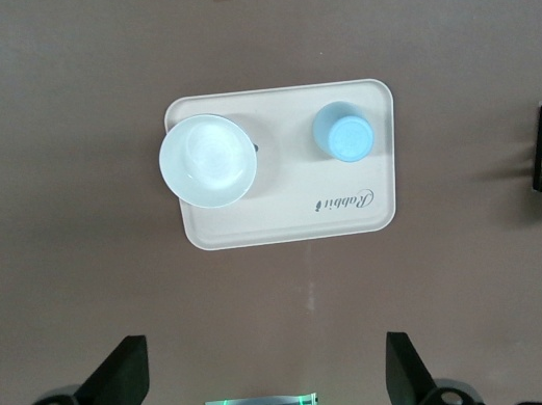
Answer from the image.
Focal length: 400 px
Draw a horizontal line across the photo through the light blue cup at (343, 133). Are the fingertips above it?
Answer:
No.
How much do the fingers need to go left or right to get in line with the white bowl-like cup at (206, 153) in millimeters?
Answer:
Left: 108 mm.
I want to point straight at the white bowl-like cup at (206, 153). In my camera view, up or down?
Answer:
Up.
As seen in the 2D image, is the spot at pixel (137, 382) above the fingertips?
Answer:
No.
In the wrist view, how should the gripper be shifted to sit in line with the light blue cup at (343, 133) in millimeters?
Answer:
Right: 67 mm and up: 100 mm.
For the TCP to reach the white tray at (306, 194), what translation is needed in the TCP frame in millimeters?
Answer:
Right: 27 mm, up: 18 mm and forward: 422 mm.
